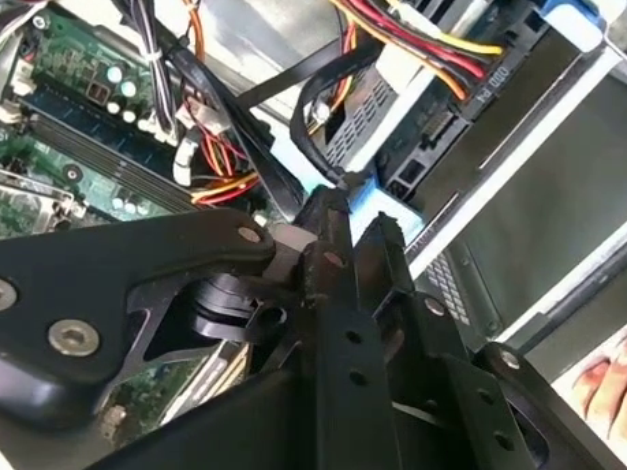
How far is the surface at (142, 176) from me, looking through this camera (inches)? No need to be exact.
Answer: 12 in
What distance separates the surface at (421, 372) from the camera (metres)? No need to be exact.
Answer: 0.10 m
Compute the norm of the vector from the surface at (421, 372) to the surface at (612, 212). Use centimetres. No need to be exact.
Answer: 14 cm
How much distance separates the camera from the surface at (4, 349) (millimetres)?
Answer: 63 mm
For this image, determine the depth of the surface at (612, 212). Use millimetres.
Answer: 206 mm
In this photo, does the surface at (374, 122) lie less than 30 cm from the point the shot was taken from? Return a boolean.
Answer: true
